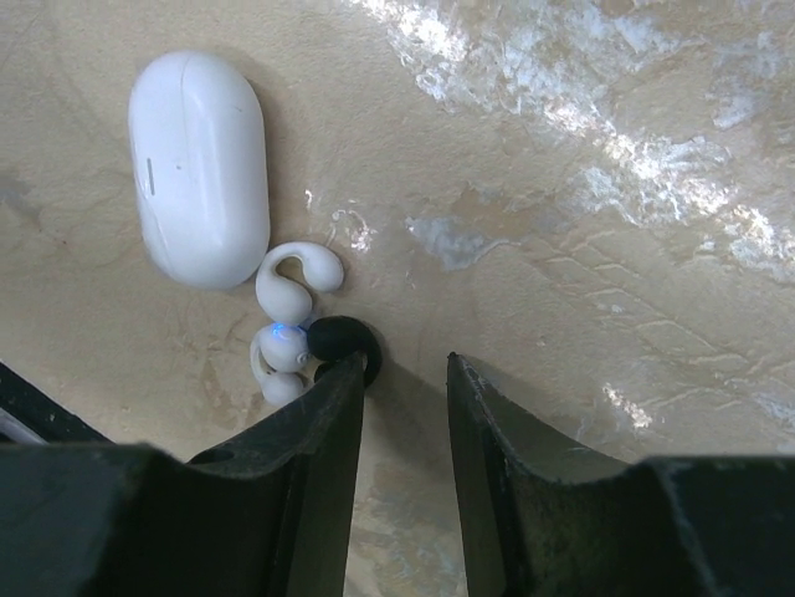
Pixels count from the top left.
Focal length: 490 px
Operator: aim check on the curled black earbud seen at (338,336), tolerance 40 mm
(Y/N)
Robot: Y
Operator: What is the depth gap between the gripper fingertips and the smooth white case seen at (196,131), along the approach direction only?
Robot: 37 mm
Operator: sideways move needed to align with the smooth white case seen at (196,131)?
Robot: left 55 mm
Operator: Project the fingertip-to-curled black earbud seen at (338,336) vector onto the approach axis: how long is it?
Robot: 7 mm
